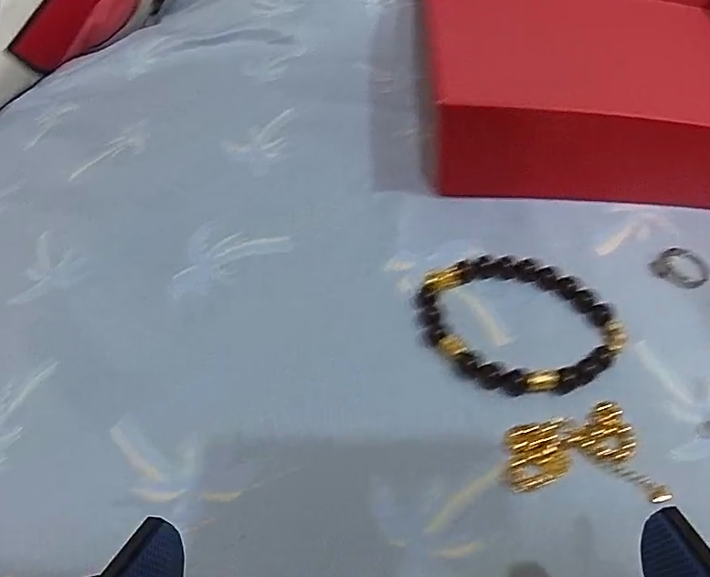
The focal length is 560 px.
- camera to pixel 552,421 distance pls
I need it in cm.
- I'd estimate 15.9 centimeters.
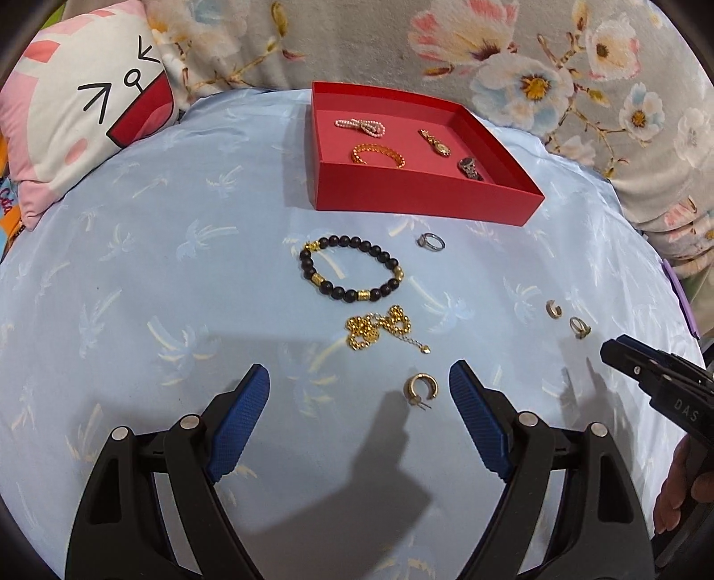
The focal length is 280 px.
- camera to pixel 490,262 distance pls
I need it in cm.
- I'd estimate 22.4 centimeters.
